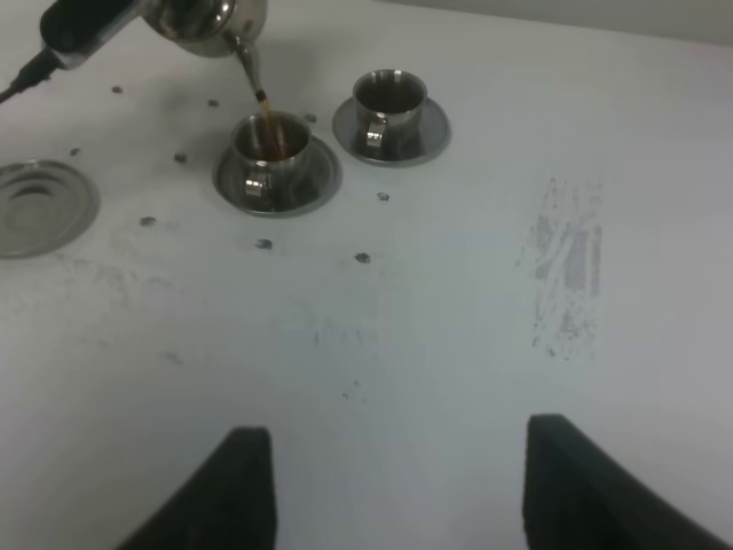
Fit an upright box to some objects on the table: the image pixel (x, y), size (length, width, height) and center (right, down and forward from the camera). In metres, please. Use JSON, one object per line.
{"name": "metal saucer", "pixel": [323, 178], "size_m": [0.094, 0.064, 0.016], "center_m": [-0.064, -0.068, 0.513]}

